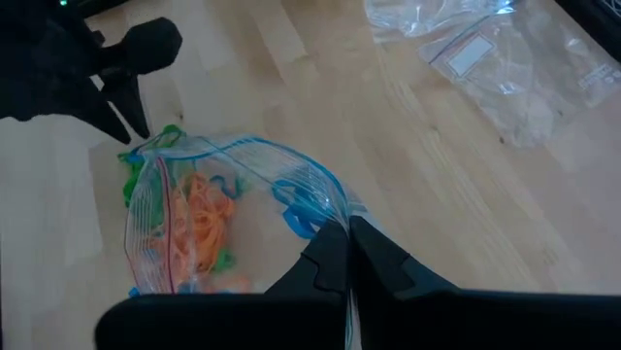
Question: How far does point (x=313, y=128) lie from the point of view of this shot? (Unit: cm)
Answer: 35.7

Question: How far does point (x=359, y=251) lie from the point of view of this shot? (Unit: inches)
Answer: 3.2

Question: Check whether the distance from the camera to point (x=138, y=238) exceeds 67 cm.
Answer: No.

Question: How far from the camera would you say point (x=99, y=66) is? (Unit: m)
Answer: 0.278

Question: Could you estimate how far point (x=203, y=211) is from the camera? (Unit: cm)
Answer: 32.3

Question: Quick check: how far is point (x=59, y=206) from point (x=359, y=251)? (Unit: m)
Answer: 0.421

